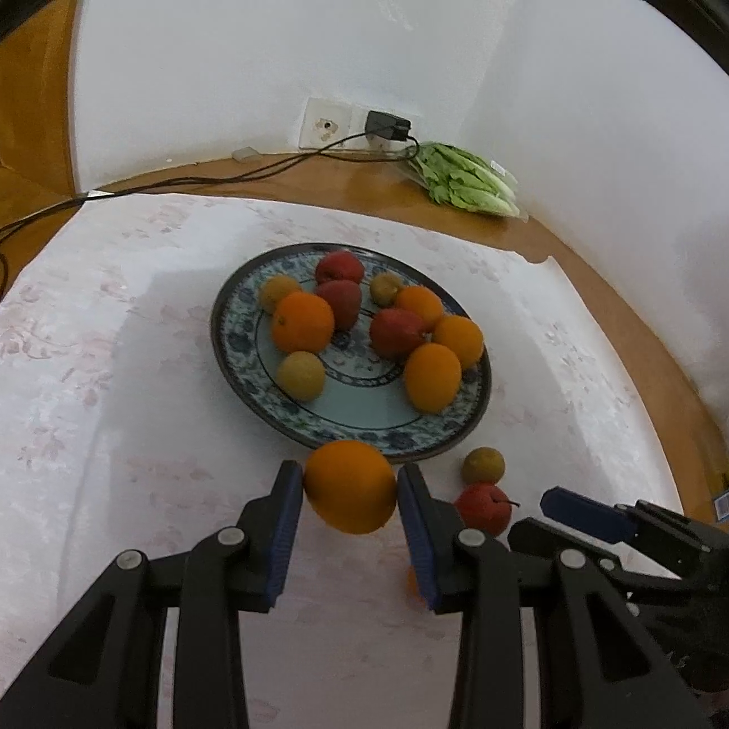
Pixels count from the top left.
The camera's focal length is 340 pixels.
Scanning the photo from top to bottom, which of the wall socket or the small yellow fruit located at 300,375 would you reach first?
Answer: the wall socket
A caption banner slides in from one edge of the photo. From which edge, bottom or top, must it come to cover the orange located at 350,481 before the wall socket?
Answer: bottom
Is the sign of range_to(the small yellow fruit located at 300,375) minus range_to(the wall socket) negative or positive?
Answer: negative
